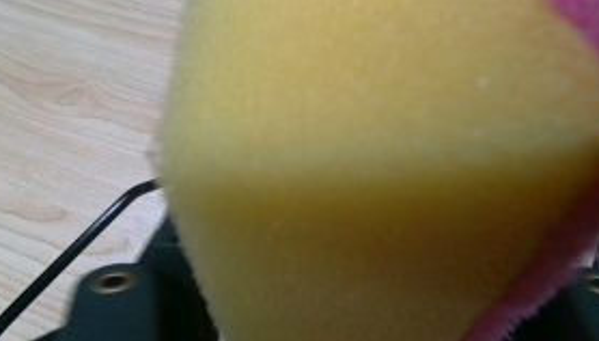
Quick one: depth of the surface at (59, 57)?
Approx. 25.9 cm.
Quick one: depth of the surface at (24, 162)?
Approx. 21.2 cm.
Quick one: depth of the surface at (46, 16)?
Approx. 28.3 cm.
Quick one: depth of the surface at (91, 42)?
Approx. 26.6 cm.
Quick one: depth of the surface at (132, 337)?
Approx. 6.0 cm.
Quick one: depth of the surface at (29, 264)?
Approx. 18.0 cm.
